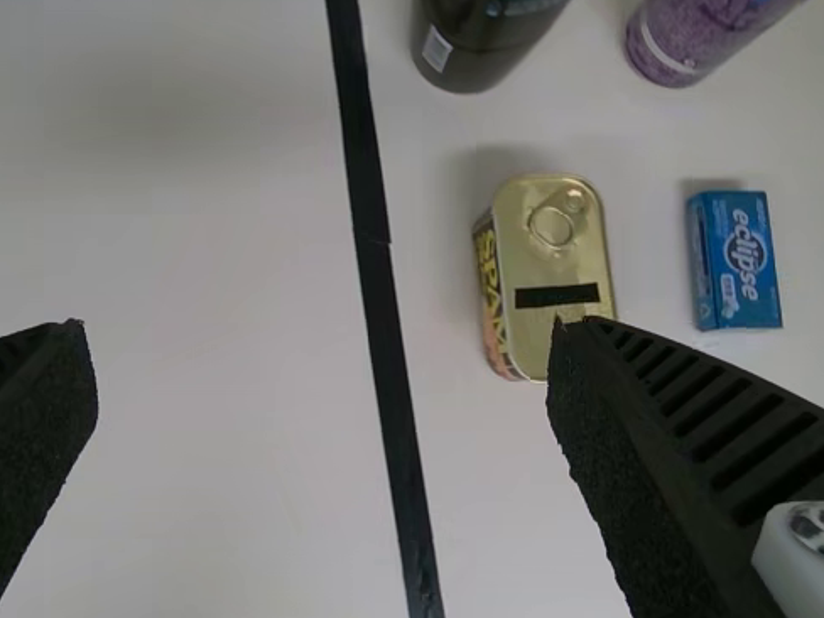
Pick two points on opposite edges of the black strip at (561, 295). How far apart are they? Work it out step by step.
True size ≈ 4.2 cm
Edges: (515, 299), (597, 293)
Size in pixels = sqrt((597 - 515)^2 + (299 - 293)^2) = 82 px
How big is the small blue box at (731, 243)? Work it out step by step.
True size ≈ 7.5 cm
Edges: (727, 191), (739, 326)
Size in pixels = sqrt((739 - 727)^2 + (326 - 191)^2) = 136 px
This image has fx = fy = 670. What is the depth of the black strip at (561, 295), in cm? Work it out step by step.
Distance from the camera = focal length * true size / size in pixels = 670 * 4.2 / 82 = 34.3 cm
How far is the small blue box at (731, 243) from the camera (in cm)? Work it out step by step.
Distance from the camera = focal length * true size / size in pixels = 670 * 7.5 / 136 = 36.9 cm
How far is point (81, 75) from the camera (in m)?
0.361
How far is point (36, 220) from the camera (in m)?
0.348
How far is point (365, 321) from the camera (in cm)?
35.6
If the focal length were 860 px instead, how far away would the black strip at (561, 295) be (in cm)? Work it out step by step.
Distance from the camera = focal length * true size / size in pixels = 860 * 4.2 / 82 = 44.0 cm
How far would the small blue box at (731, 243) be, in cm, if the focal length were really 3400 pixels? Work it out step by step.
Distance from the camera = focal length * true size / size in pixels = 3400 * 7.5 / 136 = 187.5 cm
